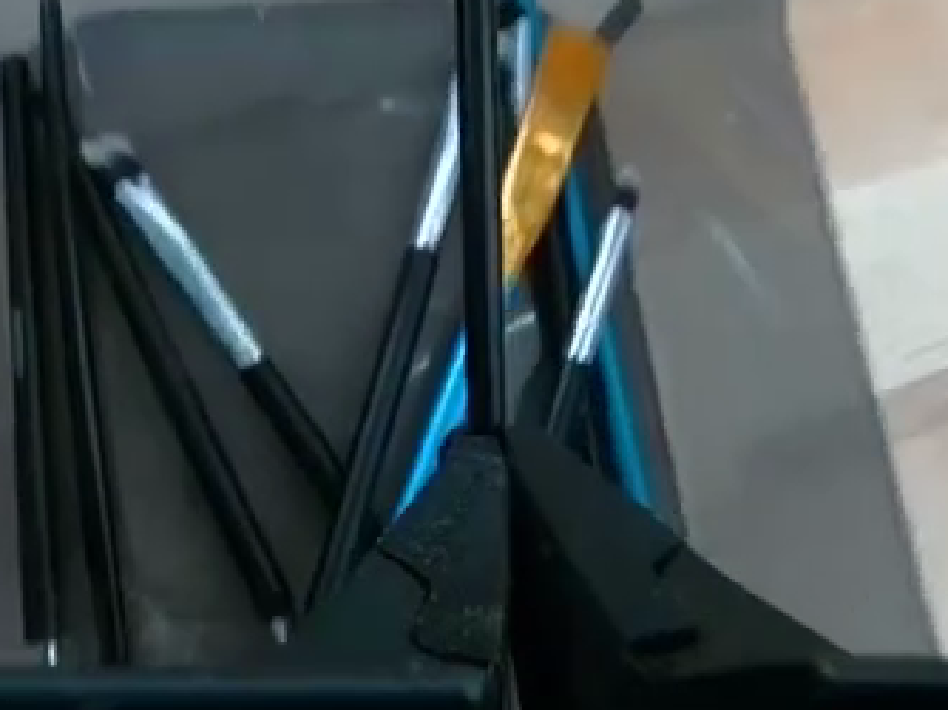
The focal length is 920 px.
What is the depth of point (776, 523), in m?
0.180
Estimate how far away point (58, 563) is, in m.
0.159
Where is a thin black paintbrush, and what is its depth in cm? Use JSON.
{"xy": [12, 83], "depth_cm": 17.3}
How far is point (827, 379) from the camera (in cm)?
19.2
